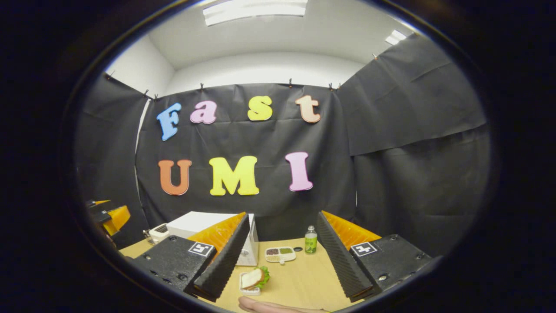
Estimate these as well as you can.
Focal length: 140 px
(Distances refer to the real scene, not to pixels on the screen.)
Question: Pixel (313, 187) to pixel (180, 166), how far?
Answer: Just about 0.993 m.

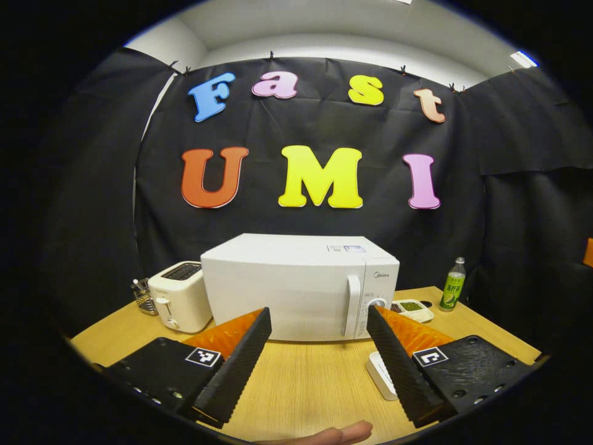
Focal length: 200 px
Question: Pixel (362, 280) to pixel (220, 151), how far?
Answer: Just about 0.762 m.

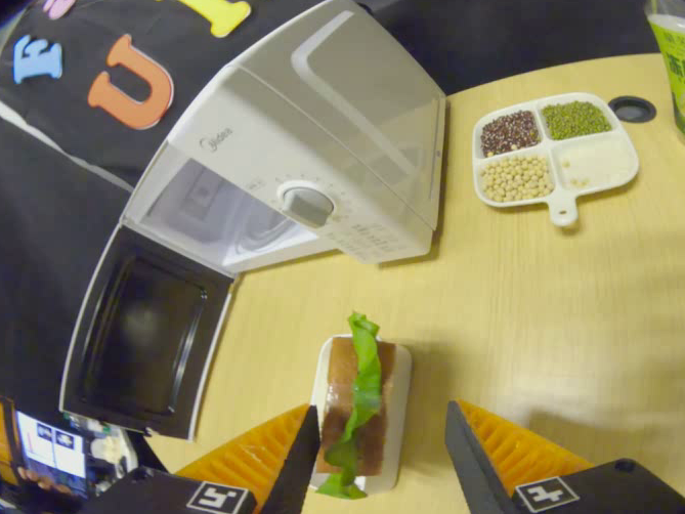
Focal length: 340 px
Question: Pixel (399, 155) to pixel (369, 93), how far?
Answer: Just about 0.072 m.

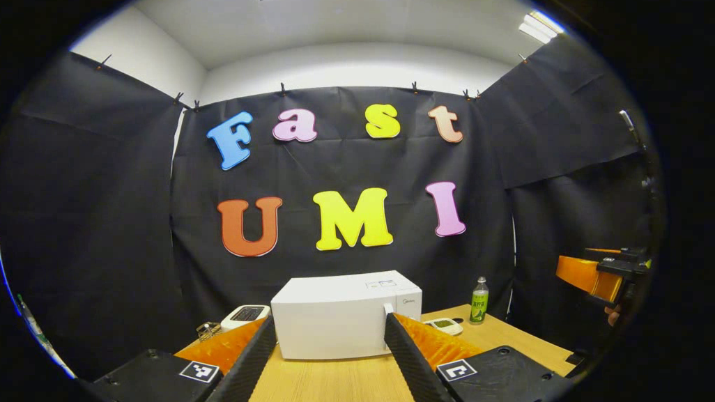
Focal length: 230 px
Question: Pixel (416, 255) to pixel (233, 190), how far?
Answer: Just about 0.895 m.

